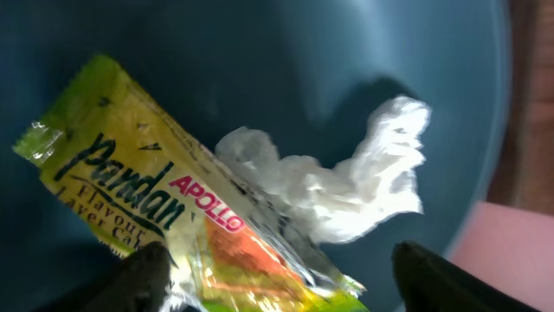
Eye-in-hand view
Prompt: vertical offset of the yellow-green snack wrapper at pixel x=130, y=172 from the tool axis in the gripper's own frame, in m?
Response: It's 0.03 m up.

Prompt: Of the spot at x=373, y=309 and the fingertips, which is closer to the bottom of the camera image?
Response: The spot at x=373, y=309 is closer to the bottom edge than the fingertips.

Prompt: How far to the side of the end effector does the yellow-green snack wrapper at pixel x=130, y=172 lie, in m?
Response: That's 0.05 m to the left.

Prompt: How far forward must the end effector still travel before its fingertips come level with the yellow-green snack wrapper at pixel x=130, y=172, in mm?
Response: 10 mm in the pointing direction.

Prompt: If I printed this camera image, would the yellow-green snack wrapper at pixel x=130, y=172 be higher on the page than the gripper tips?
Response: Yes.

